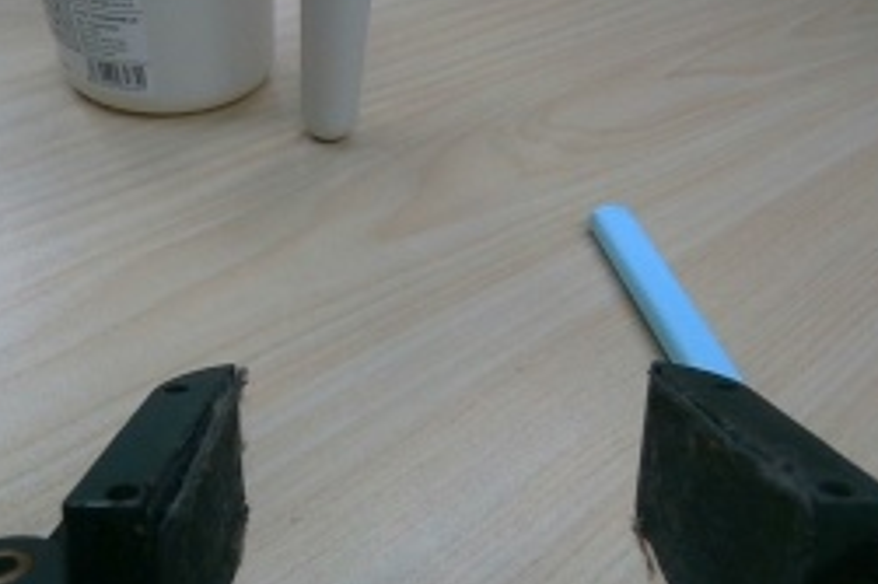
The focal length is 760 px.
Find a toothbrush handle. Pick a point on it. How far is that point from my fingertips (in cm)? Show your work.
Where the fingertips would meet: pixel (449, 414), depth: about 11.4 cm
Toothbrush handle: pixel (330, 89), depth: about 21.5 cm
Forward = object depth - fingertip depth = 21.5 - 11.4 = 10.1 cm
Right of the fingertips: about -2.5 cm
Down from the fingertips: about -8.6 cm
Distance = sqrt(forward^2 + right^2 + down^2) = sqrt(10.1^2 + (-2.5)^2 + (-8.6)^2) = 13.5 cm
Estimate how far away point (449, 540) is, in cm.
14.1
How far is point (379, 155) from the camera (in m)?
0.23
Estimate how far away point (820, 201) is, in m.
0.24
